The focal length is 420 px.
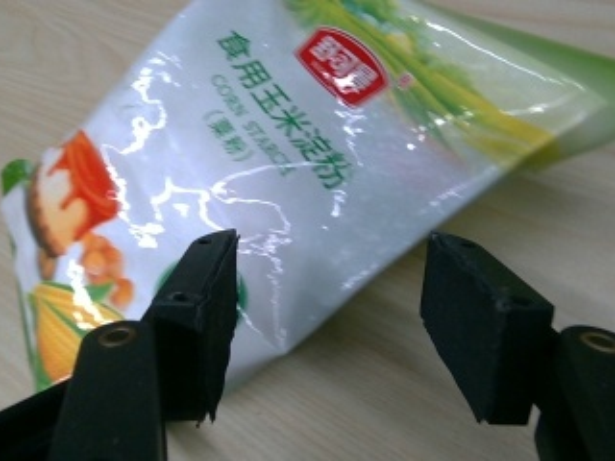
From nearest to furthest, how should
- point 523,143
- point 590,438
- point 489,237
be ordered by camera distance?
point 590,438 → point 523,143 → point 489,237

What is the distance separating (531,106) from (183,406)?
12.0 centimetres

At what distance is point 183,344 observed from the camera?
0.224 feet

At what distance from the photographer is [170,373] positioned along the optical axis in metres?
0.070

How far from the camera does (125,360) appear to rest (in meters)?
0.059

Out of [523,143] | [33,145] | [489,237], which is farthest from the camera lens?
[33,145]

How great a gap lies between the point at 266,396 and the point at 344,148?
8.7 centimetres

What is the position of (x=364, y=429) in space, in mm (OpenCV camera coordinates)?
(18, 64, 134)

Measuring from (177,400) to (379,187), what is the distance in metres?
0.085

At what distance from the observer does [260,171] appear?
0.423 ft

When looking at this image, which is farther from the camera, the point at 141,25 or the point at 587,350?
the point at 141,25

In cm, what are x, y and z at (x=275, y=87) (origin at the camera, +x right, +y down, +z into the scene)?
(-1.1, -4.7, 13.7)

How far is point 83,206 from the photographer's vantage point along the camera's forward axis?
0.126 metres

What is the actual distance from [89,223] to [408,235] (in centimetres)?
9.7

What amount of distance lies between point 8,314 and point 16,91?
5.08 inches

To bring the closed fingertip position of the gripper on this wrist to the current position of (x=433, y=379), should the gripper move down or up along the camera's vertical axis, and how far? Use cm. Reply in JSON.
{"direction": "down", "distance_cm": 4.1}

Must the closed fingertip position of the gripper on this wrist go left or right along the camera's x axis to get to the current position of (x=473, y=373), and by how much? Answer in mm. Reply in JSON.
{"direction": "right", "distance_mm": 27}

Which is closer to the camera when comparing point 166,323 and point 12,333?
point 166,323

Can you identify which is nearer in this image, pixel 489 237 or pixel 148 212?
pixel 148 212

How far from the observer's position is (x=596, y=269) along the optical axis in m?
0.140

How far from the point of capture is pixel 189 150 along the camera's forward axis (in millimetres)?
131

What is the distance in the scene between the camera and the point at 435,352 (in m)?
0.139

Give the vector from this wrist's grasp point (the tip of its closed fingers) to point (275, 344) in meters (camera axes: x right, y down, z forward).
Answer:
(-0.014, 0.029, 0.017)

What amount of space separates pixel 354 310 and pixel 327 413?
1.40 inches

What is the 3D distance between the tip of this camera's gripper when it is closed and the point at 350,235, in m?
0.019

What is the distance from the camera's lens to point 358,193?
5.10 inches

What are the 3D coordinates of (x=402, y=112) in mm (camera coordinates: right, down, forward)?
(29, -36, 130)
